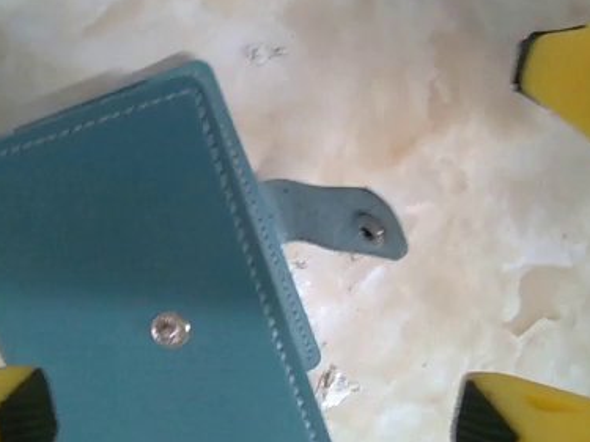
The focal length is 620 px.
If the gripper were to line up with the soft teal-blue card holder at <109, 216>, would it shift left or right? left
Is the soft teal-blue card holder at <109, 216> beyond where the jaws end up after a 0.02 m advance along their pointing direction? yes
